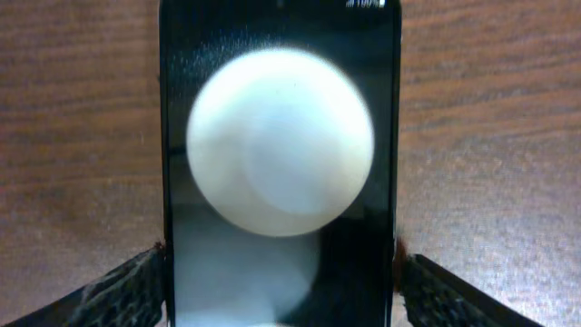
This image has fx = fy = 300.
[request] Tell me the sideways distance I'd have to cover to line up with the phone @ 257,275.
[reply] 0.4in left.
